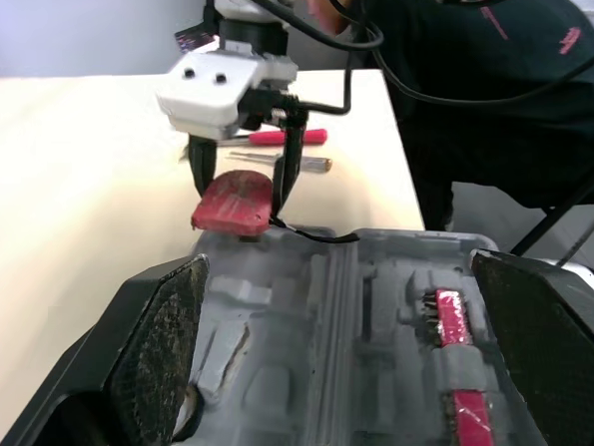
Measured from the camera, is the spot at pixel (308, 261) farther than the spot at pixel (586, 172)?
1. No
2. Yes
1.
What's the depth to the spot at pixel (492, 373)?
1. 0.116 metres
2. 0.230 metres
2.
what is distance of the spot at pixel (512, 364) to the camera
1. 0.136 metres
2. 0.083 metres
2.
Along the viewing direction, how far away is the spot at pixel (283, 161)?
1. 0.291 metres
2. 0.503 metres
1.
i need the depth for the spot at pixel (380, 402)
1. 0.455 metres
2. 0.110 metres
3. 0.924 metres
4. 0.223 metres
4.
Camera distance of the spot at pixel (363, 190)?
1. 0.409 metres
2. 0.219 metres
1.
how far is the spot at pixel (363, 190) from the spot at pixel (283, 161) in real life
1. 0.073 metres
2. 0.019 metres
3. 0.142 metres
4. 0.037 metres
3.
